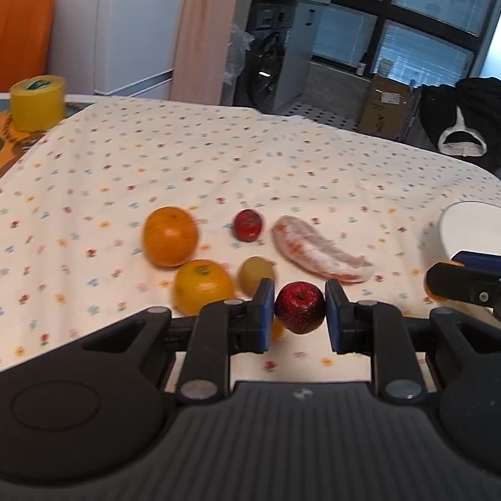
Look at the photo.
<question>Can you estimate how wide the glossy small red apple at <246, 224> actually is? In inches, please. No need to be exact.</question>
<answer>1 in, roughly.</answer>
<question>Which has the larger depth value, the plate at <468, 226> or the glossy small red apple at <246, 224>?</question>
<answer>the plate</answer>
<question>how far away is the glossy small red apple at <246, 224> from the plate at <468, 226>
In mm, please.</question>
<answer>Somewhere around 226 mm.</answer>
